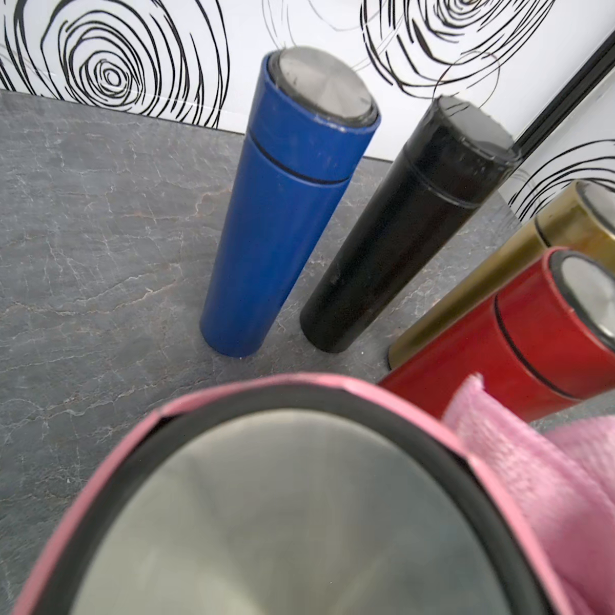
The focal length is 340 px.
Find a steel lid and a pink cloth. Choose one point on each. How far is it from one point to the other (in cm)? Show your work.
Steel lid: pixel (311, 75), depth ≈ 16.4 cm
Pink cloth: pixel (581, 477), depth ≈ 10.3 cm
Difference in the image plane ≈ 17.1 cm
Depth difference = 16.4 - 10.3 = 6.1 cm
Distance = sqrt(difference in the image plane^2 + depth difference^2) = sqrt(17.1^2 + 6.1^2) = 18.2 cm
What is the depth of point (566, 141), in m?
0.66
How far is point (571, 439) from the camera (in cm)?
11.0
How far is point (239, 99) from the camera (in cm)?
51.7
